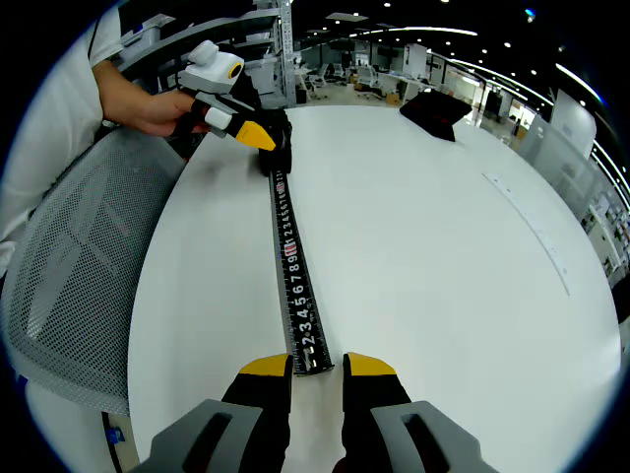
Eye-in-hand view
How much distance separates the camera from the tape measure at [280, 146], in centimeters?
24.3 cm.
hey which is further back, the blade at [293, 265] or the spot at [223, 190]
The spot at [223, 190].
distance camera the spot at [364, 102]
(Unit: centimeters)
289.5 cm.
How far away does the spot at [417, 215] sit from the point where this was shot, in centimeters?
22.3 cm.
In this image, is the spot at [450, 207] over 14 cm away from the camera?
Yep.
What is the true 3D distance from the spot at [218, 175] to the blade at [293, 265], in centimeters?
22.0 cm.
